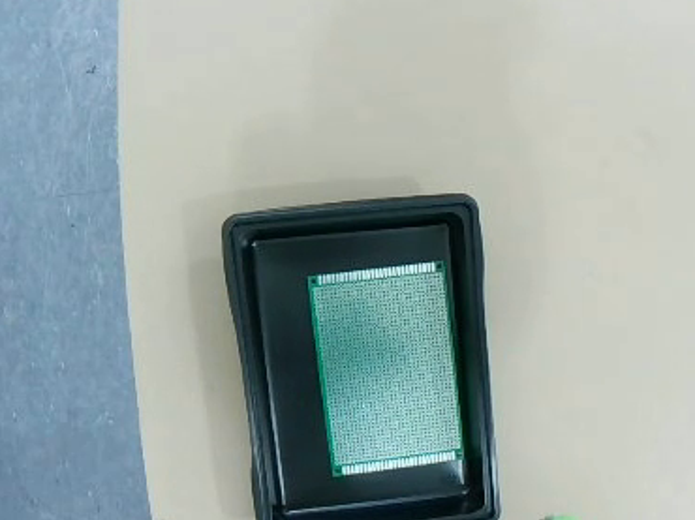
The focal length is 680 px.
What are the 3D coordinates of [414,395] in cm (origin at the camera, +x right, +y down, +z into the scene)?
(3.9, 7.9, 39.0)

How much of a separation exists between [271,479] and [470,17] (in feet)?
0.99

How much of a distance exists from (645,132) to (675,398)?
176 mm

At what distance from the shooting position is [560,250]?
0.40 metres

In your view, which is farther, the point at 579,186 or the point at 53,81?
the point at 53,81

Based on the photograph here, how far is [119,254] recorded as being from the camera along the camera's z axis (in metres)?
1.26

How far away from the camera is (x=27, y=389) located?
124.3 centimetres

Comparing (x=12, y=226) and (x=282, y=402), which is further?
(x=12, y=226)

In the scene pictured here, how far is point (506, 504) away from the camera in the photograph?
39.5 cm

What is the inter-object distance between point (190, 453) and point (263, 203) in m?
0.15

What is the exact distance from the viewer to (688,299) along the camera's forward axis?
1.331 feet

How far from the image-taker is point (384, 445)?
38.9 centimetres

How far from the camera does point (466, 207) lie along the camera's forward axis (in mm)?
364

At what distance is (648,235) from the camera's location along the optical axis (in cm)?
40.5

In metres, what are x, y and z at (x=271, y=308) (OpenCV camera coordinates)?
(-0.044, 0.028, 0.385)

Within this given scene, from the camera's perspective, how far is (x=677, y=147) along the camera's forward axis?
0.41 metres

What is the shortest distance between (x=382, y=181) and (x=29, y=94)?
1117 mm

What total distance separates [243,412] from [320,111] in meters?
0.18

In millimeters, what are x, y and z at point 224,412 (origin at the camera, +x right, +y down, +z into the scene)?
(-73, 89, 386)

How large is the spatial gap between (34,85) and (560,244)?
1.19m
